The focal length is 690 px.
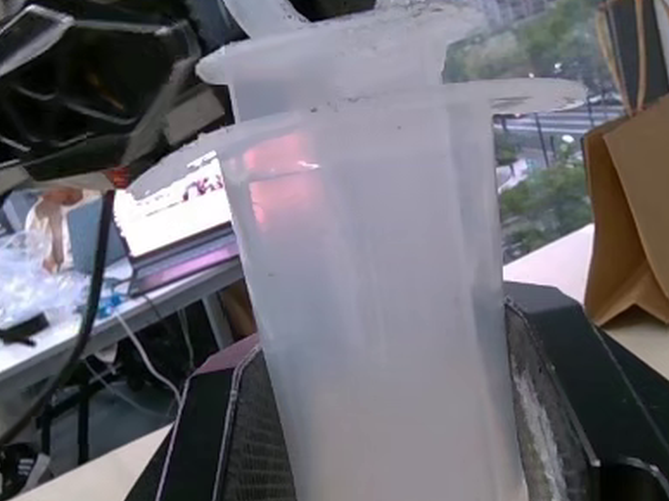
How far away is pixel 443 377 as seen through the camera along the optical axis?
0.269ft

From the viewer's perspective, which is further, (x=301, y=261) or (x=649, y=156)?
(x=649, y=156)

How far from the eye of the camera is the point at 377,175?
0.077 metres

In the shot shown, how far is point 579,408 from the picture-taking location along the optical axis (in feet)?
0.212

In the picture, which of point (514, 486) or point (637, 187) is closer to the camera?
point (514, 486)

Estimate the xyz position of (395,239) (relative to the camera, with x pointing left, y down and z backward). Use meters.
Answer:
(-0.007, -0.001, -0.078)

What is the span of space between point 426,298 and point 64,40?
98 millimetres

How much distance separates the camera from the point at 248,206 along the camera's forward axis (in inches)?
3.24

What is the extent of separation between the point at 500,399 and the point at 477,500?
0.044 feet

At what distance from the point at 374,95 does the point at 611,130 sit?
1.566 ft

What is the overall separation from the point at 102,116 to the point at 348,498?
9.7 cm

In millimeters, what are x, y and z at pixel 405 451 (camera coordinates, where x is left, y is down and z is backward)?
(-9, 25, -84)

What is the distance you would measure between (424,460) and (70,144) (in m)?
0.114

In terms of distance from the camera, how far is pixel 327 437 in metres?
0.085

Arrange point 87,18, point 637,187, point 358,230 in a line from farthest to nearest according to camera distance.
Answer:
point 637,187, point 87,18, point 358,230

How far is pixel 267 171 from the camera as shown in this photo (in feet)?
0.261

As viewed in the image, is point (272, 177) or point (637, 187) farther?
point (637, 187)

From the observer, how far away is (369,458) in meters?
0.085

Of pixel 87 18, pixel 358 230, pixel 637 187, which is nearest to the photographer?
pixel 358 230

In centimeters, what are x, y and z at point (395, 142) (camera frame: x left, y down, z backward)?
(-0.7, -1.2, -7.6)

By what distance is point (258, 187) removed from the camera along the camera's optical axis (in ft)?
0.265

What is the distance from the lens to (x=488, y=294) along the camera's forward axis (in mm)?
83
